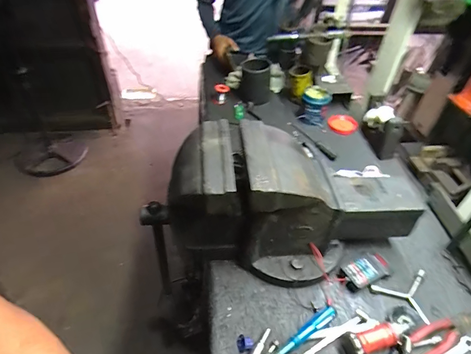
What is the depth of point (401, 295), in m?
0.694
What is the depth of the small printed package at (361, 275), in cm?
71.0
